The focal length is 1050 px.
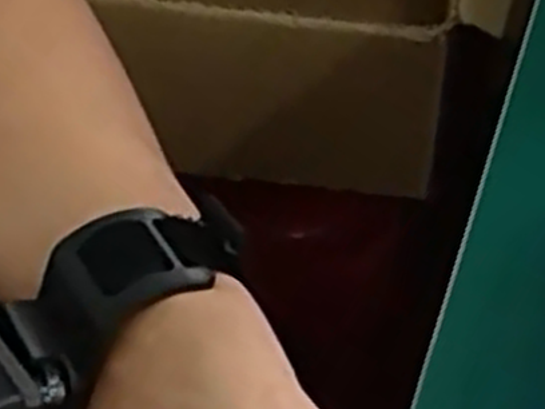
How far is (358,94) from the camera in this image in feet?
1.725

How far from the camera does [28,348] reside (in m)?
0.277

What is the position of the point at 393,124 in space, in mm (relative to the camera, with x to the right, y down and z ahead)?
(61, -40, 530)

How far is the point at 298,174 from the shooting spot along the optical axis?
0.567m

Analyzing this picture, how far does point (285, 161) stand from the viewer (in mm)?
564

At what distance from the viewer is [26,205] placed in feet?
1.001

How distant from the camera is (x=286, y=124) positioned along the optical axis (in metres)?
0.551

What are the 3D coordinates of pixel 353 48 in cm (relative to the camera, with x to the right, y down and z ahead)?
(4.0, -7.5, 51.2)

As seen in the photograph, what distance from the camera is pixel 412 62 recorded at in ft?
1.651

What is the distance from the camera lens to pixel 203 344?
25.6 centimetres

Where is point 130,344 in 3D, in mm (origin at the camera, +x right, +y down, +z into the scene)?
(-35, 35, 269)

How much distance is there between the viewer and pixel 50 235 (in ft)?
0.986
